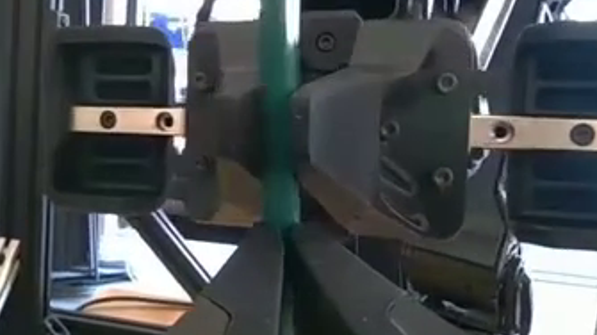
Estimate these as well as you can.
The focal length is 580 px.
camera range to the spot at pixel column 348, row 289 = 7.9 cm.
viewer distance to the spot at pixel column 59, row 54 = 16.3 cm.
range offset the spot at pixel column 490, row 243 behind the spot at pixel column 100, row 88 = 25.2 cm.
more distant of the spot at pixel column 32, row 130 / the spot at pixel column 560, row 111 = The spot at pixel column 32, row 130.
